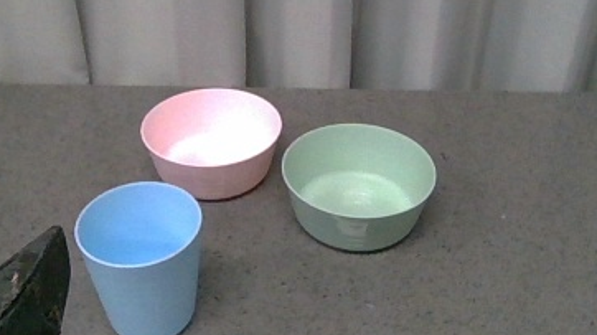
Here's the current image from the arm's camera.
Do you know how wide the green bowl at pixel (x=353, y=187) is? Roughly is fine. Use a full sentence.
For the green bowl at pixel (x=353, y=187), the width is 0.11m.
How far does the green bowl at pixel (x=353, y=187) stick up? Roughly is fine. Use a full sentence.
The green bowl at pixel (x=353, y=187) stands 0.05m high.
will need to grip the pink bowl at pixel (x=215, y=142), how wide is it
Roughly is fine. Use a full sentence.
The pink bowl at pixel (x=215, y=142) is approximately 0.11m in width.
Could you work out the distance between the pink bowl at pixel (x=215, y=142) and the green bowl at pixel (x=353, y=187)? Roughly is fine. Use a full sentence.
The pink bowl at pixel (x=215, y=142) and the green bowl at pixel (x=353, y=187) are 0.14m apart.
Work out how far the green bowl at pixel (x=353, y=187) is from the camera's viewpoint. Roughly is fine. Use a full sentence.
The green bowl at pixel (x=353, y=187) sits 0.55m from the camera.
